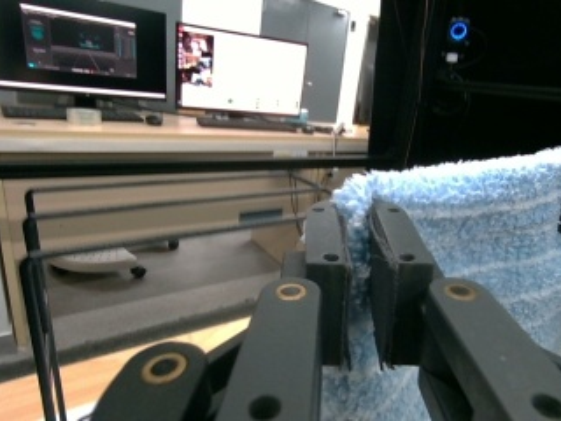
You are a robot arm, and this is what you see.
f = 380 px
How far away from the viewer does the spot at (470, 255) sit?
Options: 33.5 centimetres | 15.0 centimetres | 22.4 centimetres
15.0 centimetres
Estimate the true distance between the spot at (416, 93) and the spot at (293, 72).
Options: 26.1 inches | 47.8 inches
26.1 inches
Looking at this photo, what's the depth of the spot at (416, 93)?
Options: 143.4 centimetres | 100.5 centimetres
143.4 centimetres
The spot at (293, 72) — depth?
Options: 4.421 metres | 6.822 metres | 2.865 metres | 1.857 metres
1.857 metres
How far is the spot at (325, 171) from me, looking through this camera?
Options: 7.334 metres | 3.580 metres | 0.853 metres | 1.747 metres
1.747 metres
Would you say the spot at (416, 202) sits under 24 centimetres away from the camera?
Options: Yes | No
Yes
